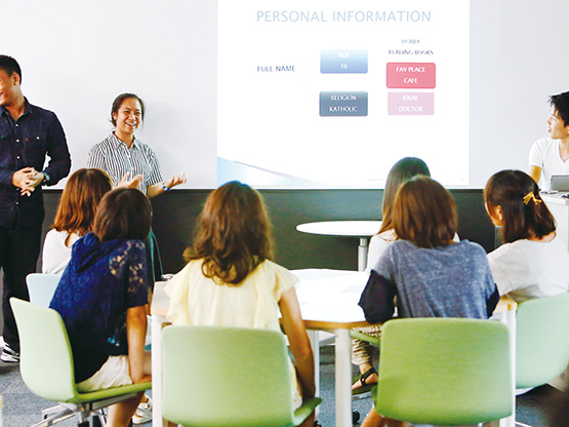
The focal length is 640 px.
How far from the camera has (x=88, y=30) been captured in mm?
4490

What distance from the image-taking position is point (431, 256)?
6.70 feet

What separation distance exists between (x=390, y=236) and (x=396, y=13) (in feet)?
8.02

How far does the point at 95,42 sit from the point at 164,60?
496 mm

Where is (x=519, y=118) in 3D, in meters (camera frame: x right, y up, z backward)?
(1.70, 0.69, -4.64)

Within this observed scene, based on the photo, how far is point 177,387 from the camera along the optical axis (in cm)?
192

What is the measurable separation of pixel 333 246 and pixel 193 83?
5.09 feet

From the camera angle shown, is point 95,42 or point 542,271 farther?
point 95,42

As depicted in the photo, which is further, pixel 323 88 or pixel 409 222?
pixel 323 88

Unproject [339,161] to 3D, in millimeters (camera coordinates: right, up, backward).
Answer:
(400, 374, -4618)

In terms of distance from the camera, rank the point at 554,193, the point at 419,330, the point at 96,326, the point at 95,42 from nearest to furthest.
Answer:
the point at 419,330, the point at 96,326, the point at 554,193, the point at 95,42

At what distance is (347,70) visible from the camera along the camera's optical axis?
4575 millimetres

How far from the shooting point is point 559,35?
15.2 feet

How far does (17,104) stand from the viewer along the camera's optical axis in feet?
13.3

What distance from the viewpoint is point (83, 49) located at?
4493 mm

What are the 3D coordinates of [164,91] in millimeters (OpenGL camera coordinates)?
(-852, 863, -4530)

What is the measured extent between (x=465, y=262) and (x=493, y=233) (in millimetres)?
2829

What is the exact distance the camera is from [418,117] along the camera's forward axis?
4.60 meters

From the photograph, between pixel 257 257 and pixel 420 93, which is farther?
pixel 420 93

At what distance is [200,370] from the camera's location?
1869mm

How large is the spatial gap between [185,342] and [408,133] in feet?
10.3

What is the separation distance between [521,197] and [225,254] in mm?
1338

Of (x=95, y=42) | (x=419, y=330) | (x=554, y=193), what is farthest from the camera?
(x=95, y=42)
